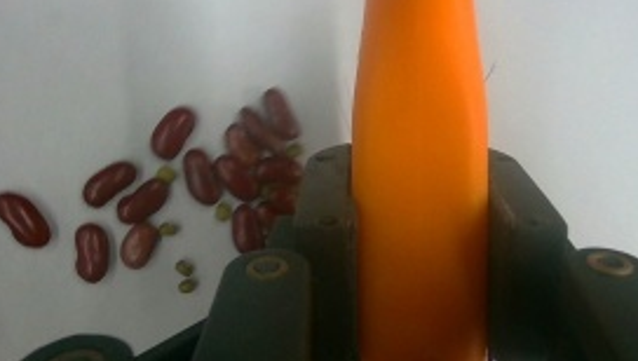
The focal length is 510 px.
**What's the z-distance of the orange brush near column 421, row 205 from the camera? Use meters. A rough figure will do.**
roughly 0.07 meters

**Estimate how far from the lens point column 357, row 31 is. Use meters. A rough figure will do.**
roughly 0.17 meters

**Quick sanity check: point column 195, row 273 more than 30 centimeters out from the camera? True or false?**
false

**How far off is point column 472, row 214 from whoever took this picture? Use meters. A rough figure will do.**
roughly 0.07 meters

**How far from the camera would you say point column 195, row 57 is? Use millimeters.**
roughly 151 millimeters

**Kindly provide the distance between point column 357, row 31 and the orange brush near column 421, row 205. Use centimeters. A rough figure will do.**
roughly 11 centimeters

